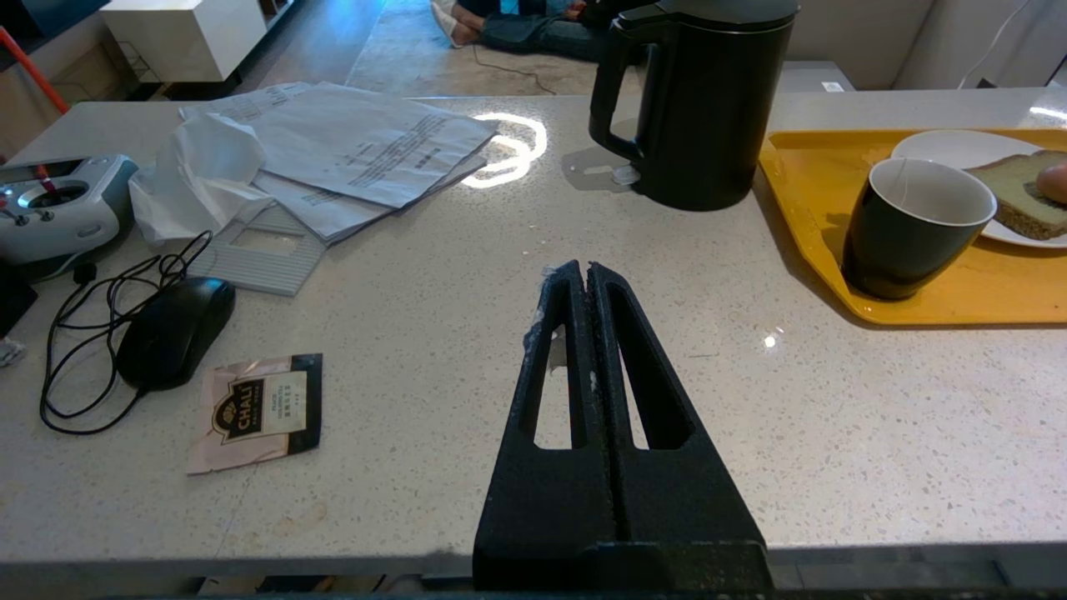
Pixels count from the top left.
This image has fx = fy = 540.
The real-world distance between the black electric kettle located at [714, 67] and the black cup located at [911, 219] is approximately 20.1 cm.
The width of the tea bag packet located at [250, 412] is 9.3 cm.
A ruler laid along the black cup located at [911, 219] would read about 11.8 cm.
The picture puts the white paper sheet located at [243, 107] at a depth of 71.6 cm.
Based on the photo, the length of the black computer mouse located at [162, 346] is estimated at 10.5 cm.
